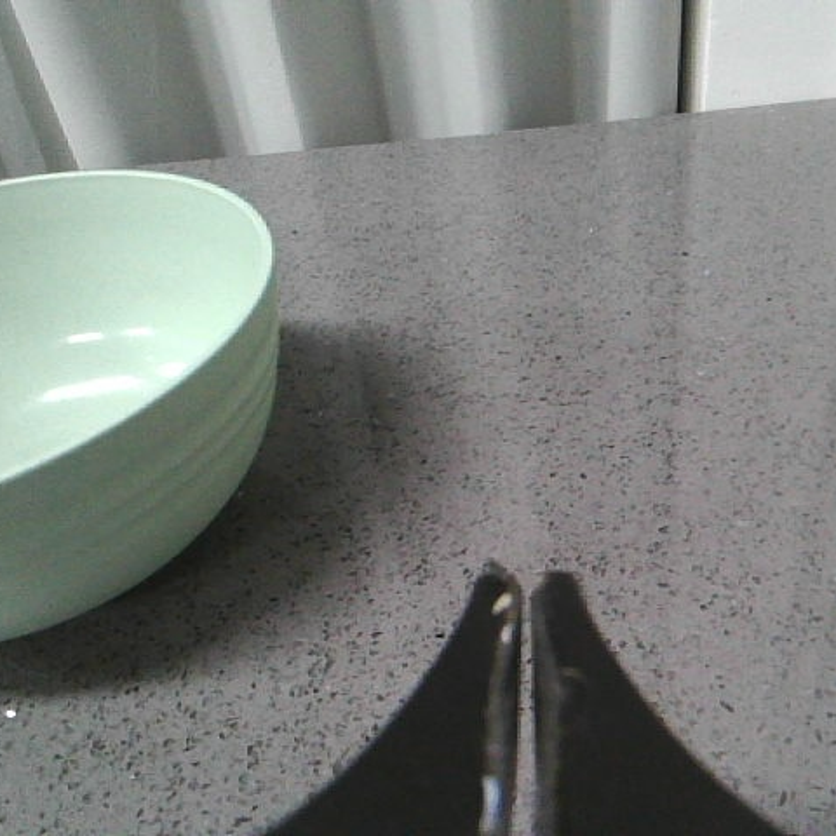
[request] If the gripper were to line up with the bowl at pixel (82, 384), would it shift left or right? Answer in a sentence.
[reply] In the photo, the bowl at pixel (82, 384) is found to the left of the gripper.
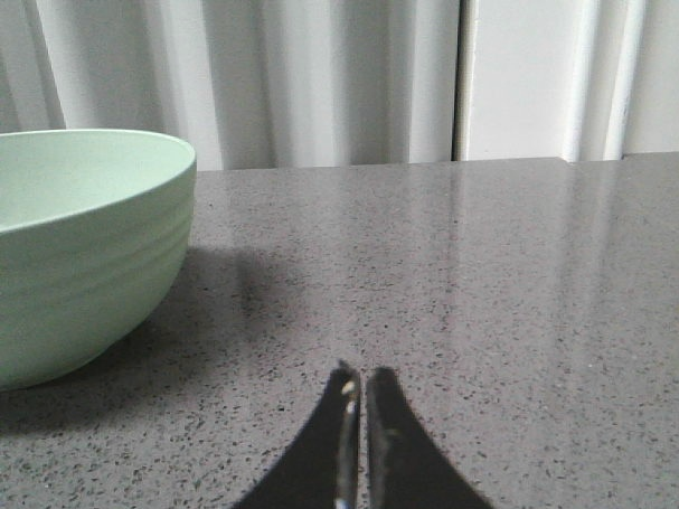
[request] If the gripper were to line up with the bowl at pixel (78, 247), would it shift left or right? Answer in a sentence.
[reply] In the photo, the bowl at pixel (78, 247) is found to the left of the gripper.
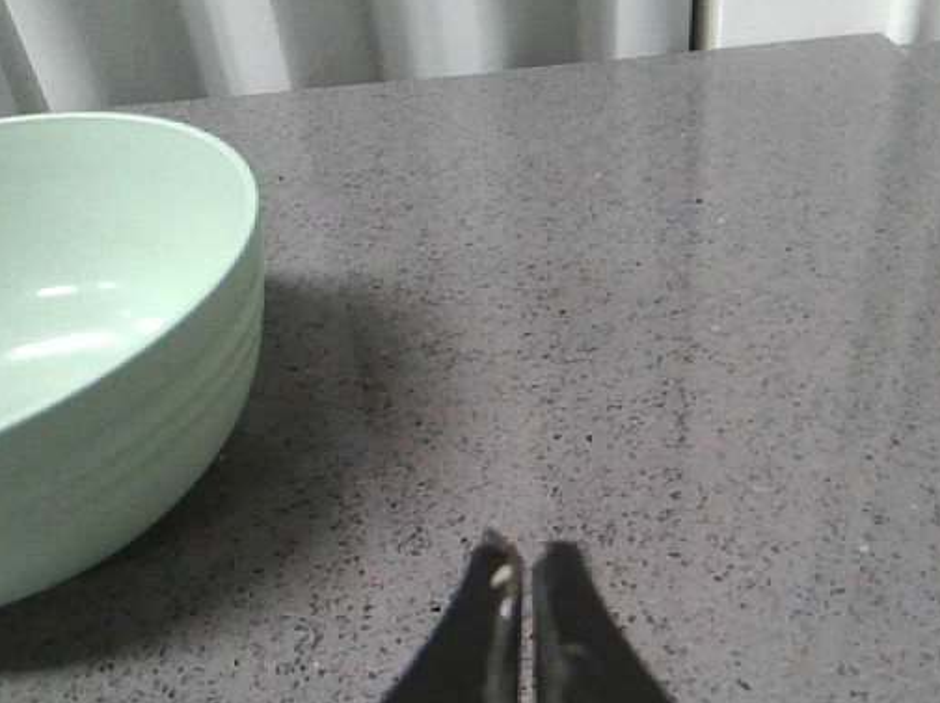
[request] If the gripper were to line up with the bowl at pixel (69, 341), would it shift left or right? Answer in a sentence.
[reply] In the photo, the bowl at pixel (69, 341) is found to the left of the gripper.
